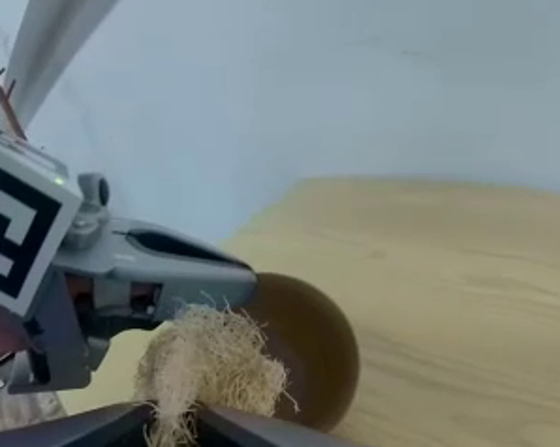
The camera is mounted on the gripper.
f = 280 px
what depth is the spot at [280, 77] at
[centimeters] roughly 53.6 centimeters
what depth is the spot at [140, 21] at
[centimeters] roughly 59.3 centimeters
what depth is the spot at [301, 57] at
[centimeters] roughly 49.9 centimeters
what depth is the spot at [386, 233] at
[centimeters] roughly 37.3 centimeters
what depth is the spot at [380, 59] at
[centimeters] roughly 44.4 centimeters
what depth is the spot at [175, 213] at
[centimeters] roughly 92.6 centimeters
